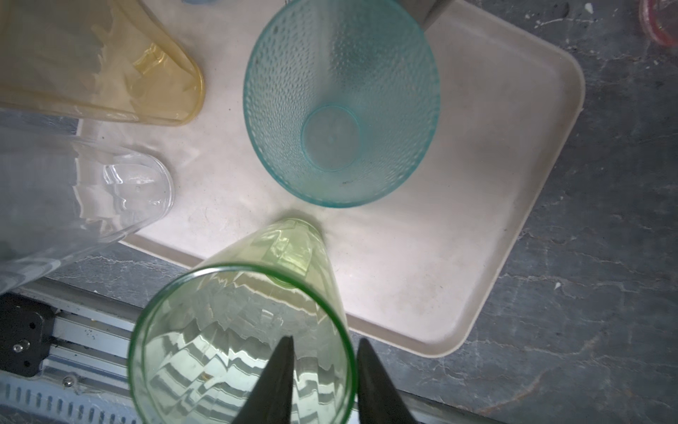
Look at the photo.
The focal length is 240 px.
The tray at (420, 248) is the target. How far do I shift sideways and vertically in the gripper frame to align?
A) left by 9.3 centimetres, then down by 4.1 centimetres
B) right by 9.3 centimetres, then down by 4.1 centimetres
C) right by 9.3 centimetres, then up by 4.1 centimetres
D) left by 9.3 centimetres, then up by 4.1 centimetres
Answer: B) right by 9.3 centimetres, then down by 4.1 centimetres
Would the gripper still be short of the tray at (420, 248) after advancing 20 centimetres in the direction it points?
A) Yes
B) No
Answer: B) No
